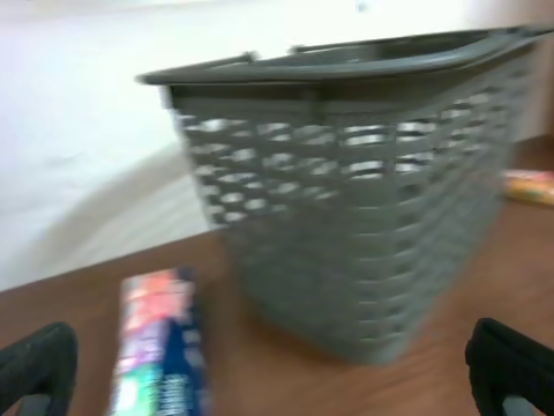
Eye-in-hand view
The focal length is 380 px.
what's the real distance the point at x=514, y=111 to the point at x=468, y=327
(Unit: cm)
23.9 cm
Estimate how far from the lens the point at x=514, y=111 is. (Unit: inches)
15.8 in
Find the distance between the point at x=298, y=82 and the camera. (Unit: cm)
21.8 cm
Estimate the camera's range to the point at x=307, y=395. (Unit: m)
0.340 m
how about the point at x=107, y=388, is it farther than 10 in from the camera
yes
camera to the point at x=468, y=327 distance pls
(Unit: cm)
39.1 cm
